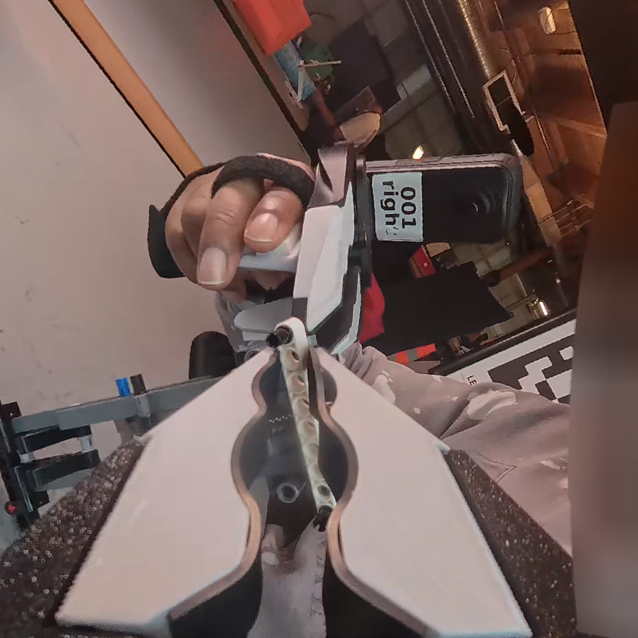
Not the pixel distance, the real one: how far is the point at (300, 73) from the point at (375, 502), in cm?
331 cm
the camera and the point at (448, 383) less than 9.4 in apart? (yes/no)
no
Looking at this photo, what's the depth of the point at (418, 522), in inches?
3 in
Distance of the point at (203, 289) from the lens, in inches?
23 in
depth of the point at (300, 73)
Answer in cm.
307 cm
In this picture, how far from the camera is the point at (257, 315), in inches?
9 in
